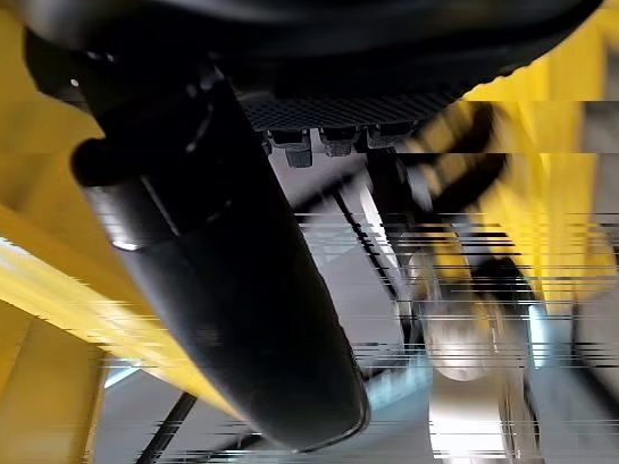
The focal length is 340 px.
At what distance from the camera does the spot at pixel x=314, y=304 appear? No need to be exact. 7 cm
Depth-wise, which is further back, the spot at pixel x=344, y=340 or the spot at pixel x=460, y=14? The spot at pixel x=344, y=340
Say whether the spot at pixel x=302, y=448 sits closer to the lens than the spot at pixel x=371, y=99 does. No
